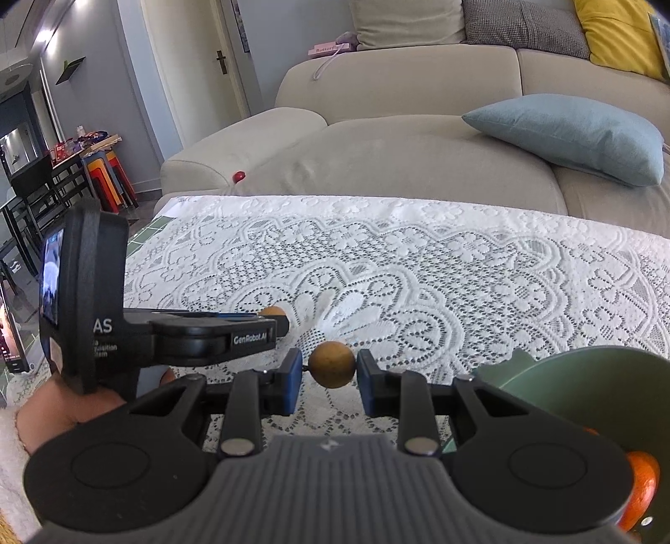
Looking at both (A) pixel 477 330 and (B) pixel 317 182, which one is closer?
(A) pixel 477 330

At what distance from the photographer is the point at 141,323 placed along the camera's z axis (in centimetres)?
12.8

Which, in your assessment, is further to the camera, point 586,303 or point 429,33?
point 429,33

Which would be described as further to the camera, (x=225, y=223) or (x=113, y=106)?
(x=113, y=106)

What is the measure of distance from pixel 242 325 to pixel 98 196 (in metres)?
2.824

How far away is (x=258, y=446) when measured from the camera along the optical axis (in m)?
0.056

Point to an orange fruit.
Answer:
(641, 490)

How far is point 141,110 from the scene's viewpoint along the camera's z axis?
174.5 centimetres

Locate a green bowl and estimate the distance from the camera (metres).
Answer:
(586, 398), 0.118 metres

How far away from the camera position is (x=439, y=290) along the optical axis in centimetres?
28.9

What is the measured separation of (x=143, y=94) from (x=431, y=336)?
244.7 cm

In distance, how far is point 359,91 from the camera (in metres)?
1.021

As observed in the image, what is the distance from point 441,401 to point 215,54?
314.9 centimetres

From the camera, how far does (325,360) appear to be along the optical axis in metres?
0.138

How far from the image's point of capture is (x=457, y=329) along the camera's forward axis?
247mm

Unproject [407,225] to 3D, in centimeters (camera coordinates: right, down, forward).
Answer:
(9.9, -7.2, 38.9)

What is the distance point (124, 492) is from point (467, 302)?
283mm

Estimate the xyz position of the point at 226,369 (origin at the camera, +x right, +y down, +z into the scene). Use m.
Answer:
(-0.092, 0.078, 0.263)

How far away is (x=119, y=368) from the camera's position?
0.388ft
